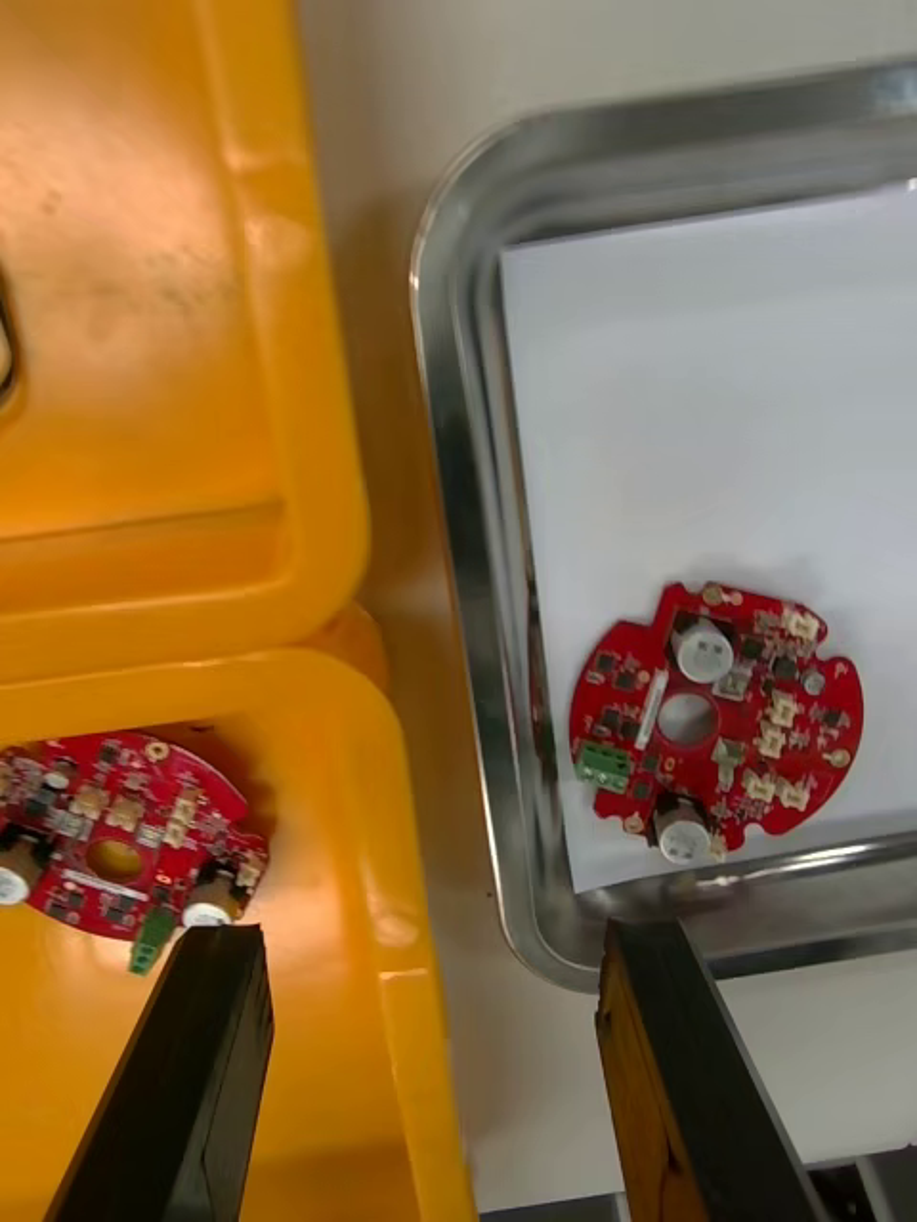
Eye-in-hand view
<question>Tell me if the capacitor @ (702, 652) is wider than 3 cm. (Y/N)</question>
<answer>N.</answer>
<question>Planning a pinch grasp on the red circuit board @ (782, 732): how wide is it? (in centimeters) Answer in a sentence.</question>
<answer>In reality, the red circuit board @ (782, 732) is 9.1 cm wide.</answer>
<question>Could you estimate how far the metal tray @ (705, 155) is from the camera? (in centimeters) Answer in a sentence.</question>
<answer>In camera coordinates, the metal tray @ (705, 155) has a depth of 17.4 cm.</answer>
